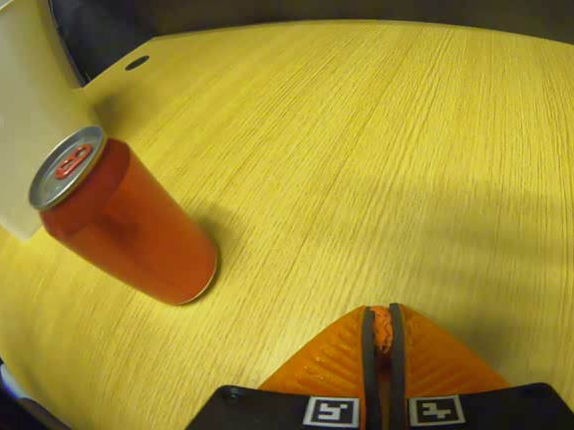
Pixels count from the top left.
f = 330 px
How much distance separates the camera from the red pop can at pixel 128,222? Round it. ~13 centimeters.
How far is the surface at 352,288 to the table at pixel 442,158? Round it. ~12 centimeters.
Nearer to camera: the surface at 144,83, or the table at pixel 442,158? The table at pixel 442,158.
Which is nearer to us in this shot, the surface at 186,162 or the surface at 220,88? The surface at 186,162.
From the camera's point of view, is the surface at 505,92 or the surface at 378,240 farther away? The surface at 505,92.
Is the surface at 352,288 more distant from the camera than 8 centimeters? Yes.
What's the z-distance of the surface at 551,359 from the camera? Round it. ~10 centimeters.
